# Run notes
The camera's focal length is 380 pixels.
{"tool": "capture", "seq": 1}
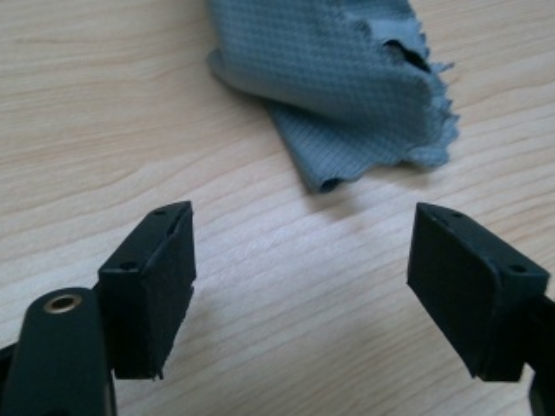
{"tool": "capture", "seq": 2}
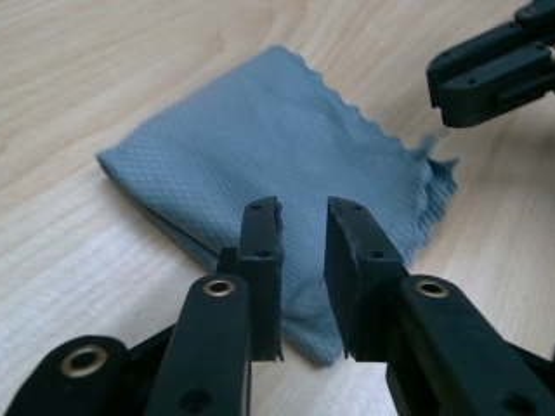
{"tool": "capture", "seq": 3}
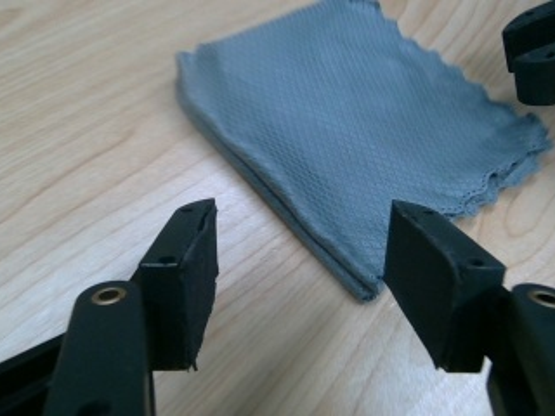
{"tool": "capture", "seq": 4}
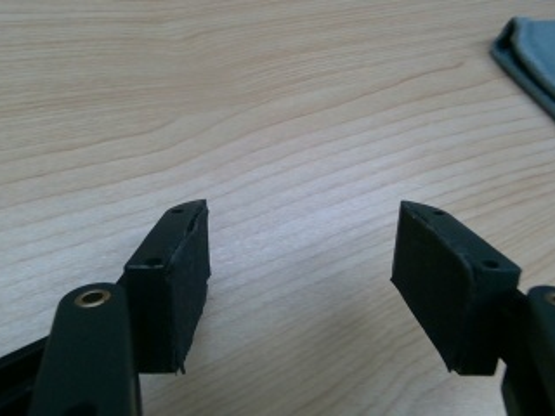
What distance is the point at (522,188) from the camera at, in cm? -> Approx. 15.7 cm.
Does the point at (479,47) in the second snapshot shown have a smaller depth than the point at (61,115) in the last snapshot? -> No.
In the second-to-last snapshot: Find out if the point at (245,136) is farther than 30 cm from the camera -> No.
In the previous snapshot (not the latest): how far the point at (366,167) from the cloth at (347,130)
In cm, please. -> Approx. 1.8 cm.
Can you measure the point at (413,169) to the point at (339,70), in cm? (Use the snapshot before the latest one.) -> Approx. 5.8 cm.
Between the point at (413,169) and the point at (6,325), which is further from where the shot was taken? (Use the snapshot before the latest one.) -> The point at (413,169).
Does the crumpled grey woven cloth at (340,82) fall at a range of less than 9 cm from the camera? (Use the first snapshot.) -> No.
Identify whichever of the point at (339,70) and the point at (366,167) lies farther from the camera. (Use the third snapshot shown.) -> The point at (339,70).
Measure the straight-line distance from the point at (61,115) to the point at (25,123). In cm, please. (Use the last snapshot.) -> Approx. 1.2 cm.
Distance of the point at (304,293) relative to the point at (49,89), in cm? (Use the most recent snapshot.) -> Approx. 12.1 cm.
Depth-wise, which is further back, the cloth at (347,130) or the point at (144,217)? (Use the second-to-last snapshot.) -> The cloth at (347,130).
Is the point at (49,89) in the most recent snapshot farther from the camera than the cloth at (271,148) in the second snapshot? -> No.
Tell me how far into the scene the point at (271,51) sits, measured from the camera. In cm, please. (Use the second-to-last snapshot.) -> Approx. 16.8 cm.
